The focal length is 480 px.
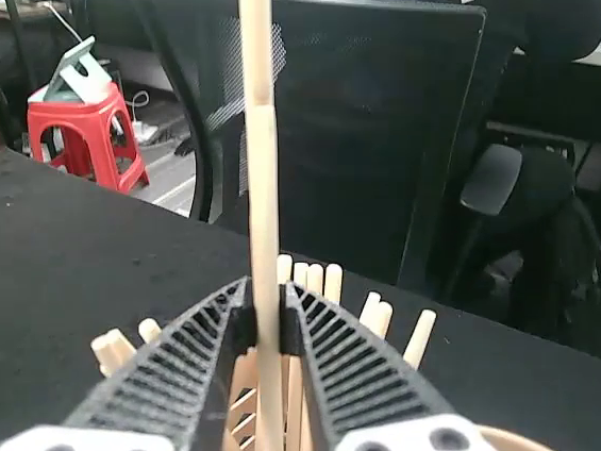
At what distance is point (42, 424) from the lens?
31.2 cm

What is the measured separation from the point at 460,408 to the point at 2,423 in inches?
11.66

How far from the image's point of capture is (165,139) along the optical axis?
198.5 cm

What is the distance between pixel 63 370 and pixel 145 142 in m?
1.69

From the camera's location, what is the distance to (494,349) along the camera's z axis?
1.200 feet

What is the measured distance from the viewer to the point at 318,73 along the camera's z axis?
53.4cm

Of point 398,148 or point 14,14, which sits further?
point 14,14

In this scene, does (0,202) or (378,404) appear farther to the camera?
(0,202)

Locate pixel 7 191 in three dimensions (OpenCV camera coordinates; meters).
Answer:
(-0.309, -0.036, 0.510)

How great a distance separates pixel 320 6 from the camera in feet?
1.58

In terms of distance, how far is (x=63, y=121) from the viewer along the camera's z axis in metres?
1.45

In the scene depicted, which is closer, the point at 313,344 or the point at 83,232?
the point at 313,344

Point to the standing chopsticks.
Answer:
(324, 281)

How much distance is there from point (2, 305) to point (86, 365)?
0.10m

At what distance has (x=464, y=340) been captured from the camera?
1.217ft

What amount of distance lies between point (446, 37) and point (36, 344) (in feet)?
1.45

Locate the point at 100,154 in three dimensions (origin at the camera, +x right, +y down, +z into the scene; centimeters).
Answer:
(-61.9, -21.9, 149.0)

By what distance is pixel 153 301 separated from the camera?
1.294 ft
